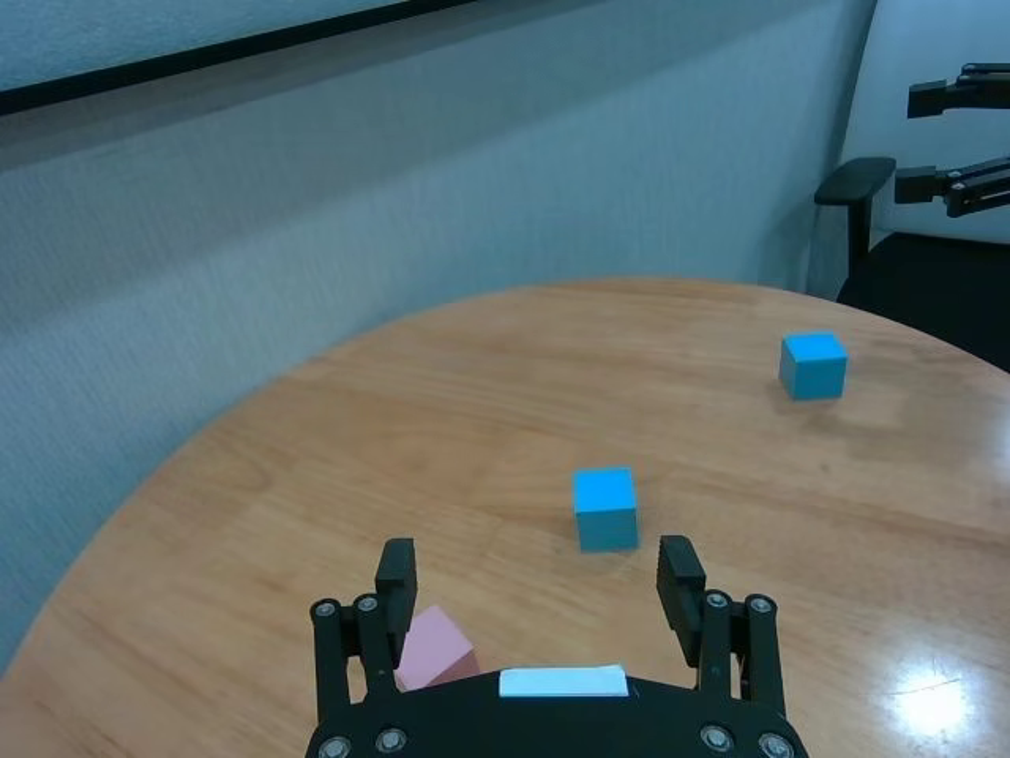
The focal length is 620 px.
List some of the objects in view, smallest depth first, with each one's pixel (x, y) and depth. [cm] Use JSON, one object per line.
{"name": "pink cube", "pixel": [436, 651], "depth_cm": 25.4}
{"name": "blue cube", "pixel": [605, 499], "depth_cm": 30.9}
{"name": "blue cube", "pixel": [811, 365], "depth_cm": 37.4}
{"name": "black office chair", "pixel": [953, 291], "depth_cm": 104.5}

